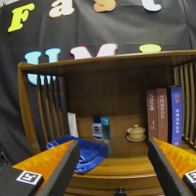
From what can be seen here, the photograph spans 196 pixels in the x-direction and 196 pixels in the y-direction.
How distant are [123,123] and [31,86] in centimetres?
76.8

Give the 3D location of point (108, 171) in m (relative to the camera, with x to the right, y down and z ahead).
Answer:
(0.026, 0.267, 0.410)

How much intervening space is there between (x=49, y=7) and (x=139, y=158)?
1.534m

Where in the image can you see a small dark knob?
(120, 193)

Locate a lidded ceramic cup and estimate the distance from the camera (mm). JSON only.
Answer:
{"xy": [136, 133], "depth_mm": 598}

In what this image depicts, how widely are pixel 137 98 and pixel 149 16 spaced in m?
0.933

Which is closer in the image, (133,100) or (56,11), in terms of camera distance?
(133,100)

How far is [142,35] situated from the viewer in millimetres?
1066

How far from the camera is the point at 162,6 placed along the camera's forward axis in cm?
103.3

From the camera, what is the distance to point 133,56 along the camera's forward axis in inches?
13.27

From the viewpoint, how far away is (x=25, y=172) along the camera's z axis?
0.246ft

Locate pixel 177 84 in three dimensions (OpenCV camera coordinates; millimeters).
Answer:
(368, -67, 617)

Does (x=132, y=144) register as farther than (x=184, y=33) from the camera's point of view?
No

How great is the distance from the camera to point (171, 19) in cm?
102.5

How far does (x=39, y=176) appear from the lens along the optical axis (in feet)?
0.244

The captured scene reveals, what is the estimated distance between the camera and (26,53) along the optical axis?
3.697 feet

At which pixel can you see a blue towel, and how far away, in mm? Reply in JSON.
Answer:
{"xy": [87, 152], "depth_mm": 463}

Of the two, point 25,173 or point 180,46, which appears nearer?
point 25,173

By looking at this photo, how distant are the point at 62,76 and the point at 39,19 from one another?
0.910m

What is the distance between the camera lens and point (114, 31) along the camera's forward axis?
109.4cm
